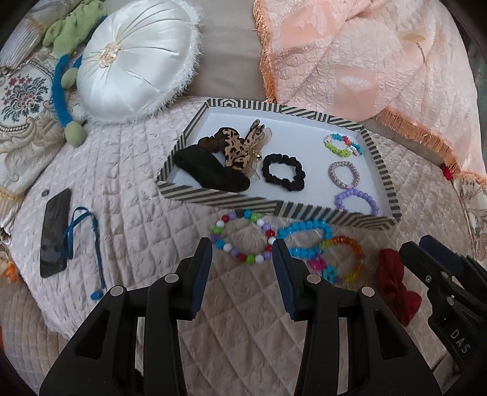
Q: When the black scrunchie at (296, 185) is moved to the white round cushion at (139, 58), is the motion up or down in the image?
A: up
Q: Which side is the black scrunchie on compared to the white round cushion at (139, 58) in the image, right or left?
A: right
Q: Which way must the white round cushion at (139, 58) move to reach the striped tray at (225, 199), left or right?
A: right
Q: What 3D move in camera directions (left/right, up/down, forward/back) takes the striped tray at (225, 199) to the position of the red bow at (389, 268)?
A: right: 7.6 inches; down: 3.2 inches; back: 2.1 inches
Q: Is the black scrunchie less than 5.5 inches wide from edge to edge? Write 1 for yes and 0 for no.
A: 1
